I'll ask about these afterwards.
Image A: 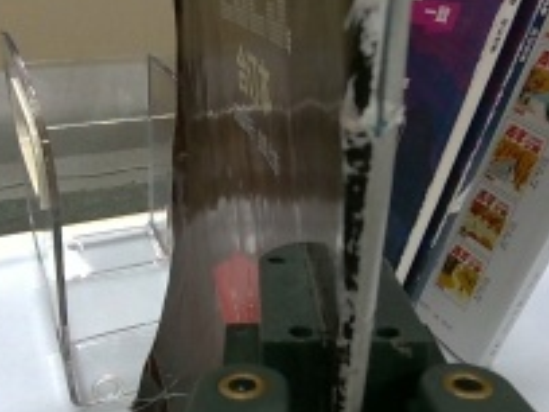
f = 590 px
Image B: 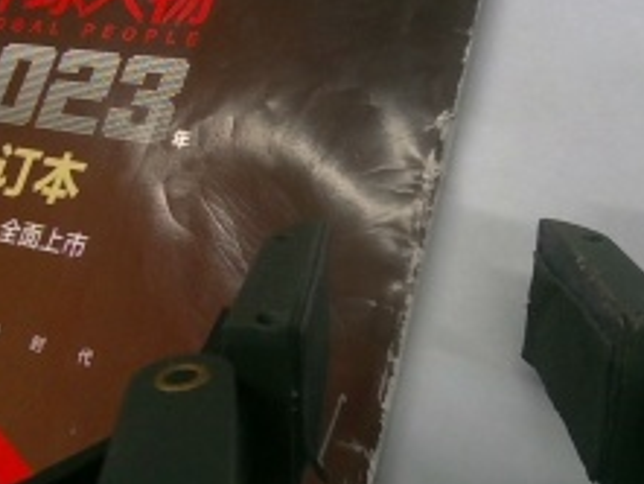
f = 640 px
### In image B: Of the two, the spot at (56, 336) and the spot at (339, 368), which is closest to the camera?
spot at (339, 368)

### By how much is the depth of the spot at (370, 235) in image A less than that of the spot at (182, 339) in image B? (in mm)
67

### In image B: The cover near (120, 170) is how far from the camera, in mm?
148

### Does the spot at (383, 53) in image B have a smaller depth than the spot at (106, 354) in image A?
yes

